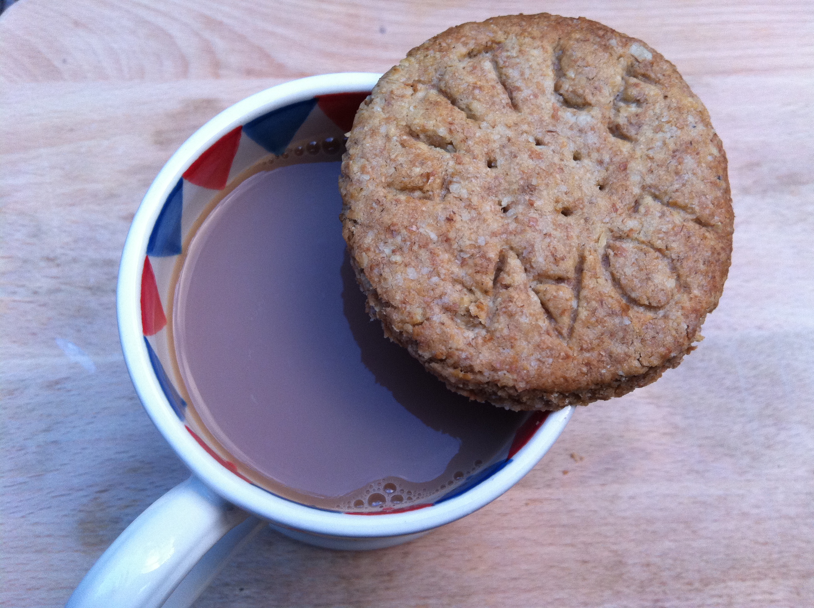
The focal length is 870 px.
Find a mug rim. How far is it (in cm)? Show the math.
Position in the image: (175, 424)
Endpoints: (165, 164), (387, 535)
Size in pixels = sqrt((387 - 165)**2 + (535 - 164)**2) = 432 px
Real size ~ 8.2 cm
Depth = focal length * real size / size in pixels = 870 * 8.2 / 432 = 16.5 cm
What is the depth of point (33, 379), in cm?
20.8
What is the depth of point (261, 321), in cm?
19.3
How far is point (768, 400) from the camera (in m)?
0.220
